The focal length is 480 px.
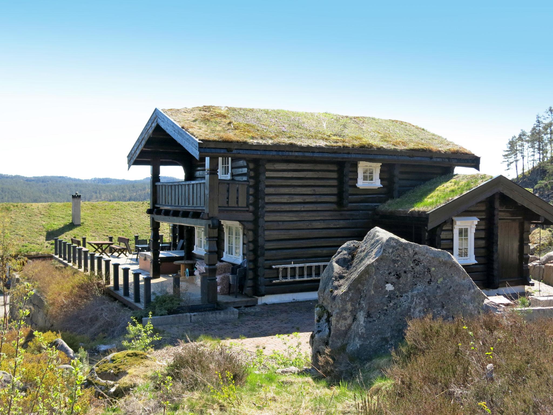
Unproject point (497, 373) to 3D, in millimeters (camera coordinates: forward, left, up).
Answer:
(4945, -2288, -1717)

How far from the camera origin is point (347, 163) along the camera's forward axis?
15.9 metres

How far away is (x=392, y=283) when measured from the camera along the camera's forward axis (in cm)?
759

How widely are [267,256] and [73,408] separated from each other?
1074cm

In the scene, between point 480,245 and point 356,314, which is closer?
point 356,314

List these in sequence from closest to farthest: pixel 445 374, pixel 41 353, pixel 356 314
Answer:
pixel 445 374 < pixel 356 314 < pixel 41 353

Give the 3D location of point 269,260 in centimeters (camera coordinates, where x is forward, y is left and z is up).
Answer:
(1524, 22, -168)

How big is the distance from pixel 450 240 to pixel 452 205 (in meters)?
1.60

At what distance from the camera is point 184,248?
2055cm

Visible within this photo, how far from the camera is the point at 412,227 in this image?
1552cm

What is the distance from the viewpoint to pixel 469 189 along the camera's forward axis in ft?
49.8

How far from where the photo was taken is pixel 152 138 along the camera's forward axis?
17.6 metres

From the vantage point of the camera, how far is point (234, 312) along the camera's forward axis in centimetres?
1341

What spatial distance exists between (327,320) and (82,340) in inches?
285

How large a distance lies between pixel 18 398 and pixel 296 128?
1312 centimetres

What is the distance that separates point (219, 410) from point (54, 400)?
84.2 inches

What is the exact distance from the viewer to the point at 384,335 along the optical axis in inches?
293

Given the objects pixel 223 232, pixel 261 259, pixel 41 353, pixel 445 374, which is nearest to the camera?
pixel 445 374

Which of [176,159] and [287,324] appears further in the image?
[176,159]

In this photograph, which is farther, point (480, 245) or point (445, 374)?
point (480, 245)

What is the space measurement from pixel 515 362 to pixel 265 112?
562 inches

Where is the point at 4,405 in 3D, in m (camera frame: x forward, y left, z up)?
(4.96, 2.83, -2.06)

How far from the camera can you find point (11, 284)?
23609 millimetres
